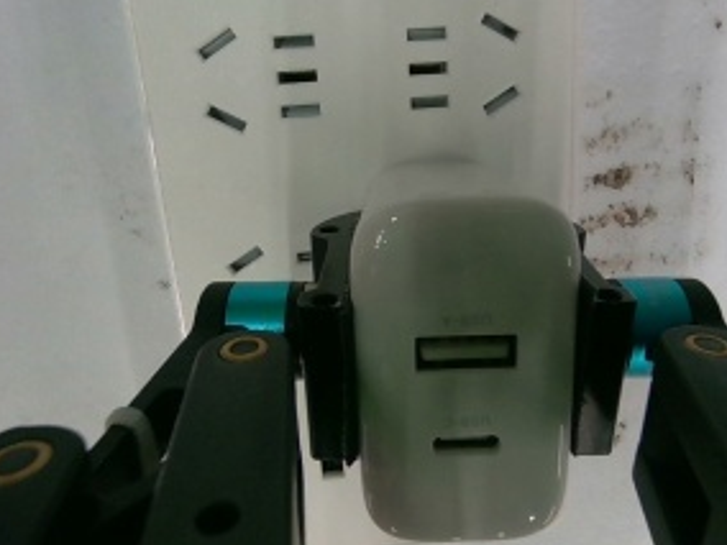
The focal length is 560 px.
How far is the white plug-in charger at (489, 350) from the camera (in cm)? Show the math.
True span ≈ 3.2 cm
Edge pixels: (357, 350), (572, 350)
Span in the image = 572 - 357 = 215 px
Depth = focal length × true span / span in the image = 560 × 3.2 / 215 = 8.3 cm
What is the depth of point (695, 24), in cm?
13.5
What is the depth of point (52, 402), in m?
0.149
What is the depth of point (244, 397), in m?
0.065
